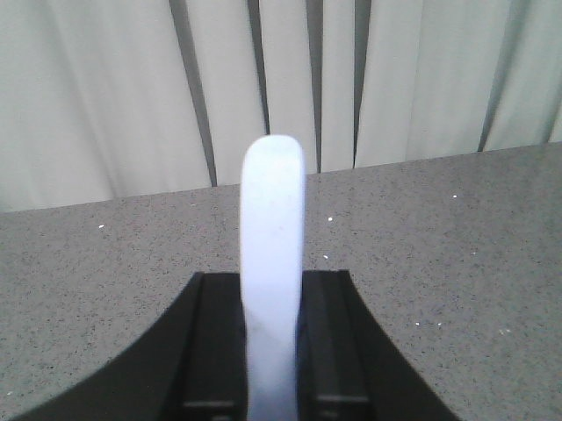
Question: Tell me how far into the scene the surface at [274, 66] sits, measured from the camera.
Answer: 60.3 cm

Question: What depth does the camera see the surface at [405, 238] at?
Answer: 59.6 cm

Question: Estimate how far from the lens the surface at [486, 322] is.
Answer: 48.1 cm

